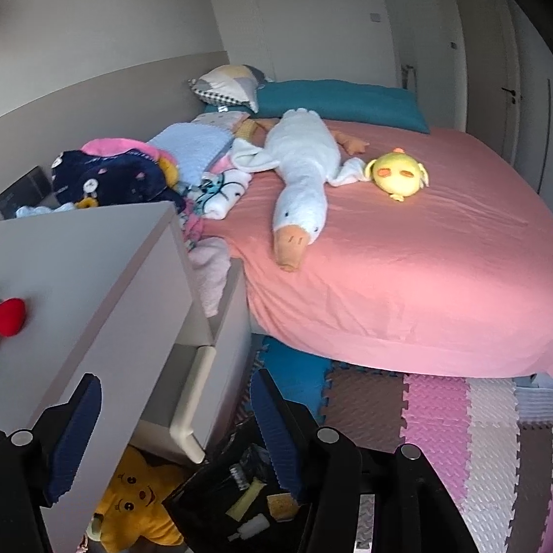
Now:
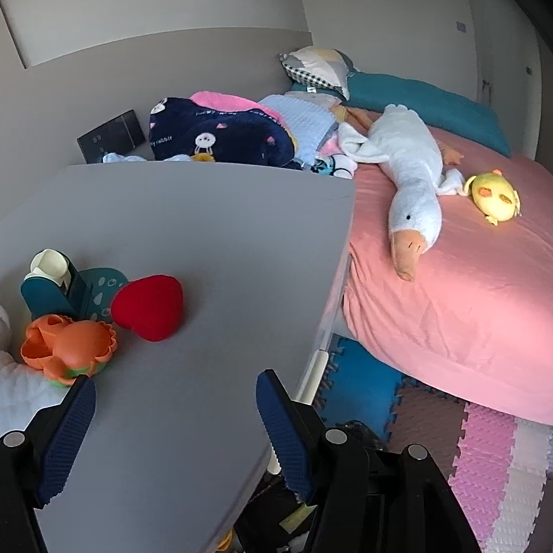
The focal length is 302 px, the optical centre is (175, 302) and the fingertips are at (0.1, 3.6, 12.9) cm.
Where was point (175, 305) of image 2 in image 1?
[20, 314]
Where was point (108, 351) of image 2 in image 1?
out of view
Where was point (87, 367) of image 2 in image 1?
out of view
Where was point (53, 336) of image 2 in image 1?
out of view
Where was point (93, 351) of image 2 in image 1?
out of view
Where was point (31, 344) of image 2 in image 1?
out of view
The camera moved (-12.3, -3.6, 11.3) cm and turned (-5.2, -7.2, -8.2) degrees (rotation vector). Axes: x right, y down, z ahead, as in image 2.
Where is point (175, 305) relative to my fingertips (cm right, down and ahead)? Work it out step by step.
Same point in image 1: (20, 314)
Lens distortion: too large to triangulate
Estimated depth ≈ 18.3 cm
Right of the camera = (x − centre x) × depth ÷ focal length = (175 − 175) × 18.3 ÷ 302 = 0.0 cm
Down from the camera = (y − centre y) × depth ÷ focal length = (305 − 302) × 18.3 ÷ 302 = 0.2 cm
Offset = (right, down, depth) − fingertips = (0.0, 0.2, 18.3) − (0.1, 3.6, 12.9) = (-0.1, -3.4, 5.4) cm
Between the fingers? no
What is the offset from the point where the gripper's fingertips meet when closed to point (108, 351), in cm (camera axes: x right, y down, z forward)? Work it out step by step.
Same point in image 1: out of view, so can't triangulate
Estimated depth ≈ 16.9 cm
Right of the camera ≈ -3.9 cm
Down from the camera ≈ 2.8 cm
Offset = (right, down, depth) − fingertips = (-3.9, 2.8, 16.9) − (0.1, 3.6, 12.9) = (-4.0, -0.8, 4.0) cm
Between the fingers? no
